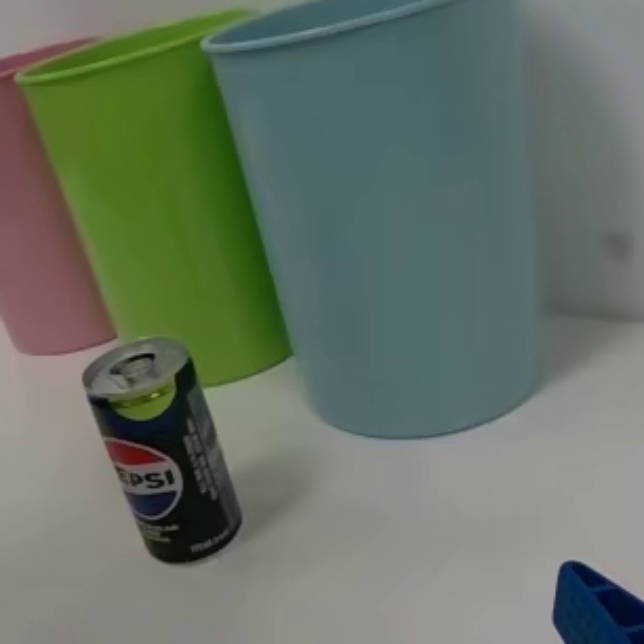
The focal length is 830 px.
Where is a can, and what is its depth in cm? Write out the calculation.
Location: (163, 449)
Edges: (126, 344), (204, 558)
Span in pixels = sqrt((204 - 126)**2 + (558 - 344)**2) = 228 px
Real span ~ 11.2 cm
Distance = focal length * real span / span in pixels = 830 * 11.2 / 228 = 40.8 cm
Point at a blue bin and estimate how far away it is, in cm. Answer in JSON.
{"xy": [392, 207], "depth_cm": 40.3}
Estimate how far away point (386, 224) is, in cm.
40.7
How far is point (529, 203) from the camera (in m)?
0.438
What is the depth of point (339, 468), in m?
0.457
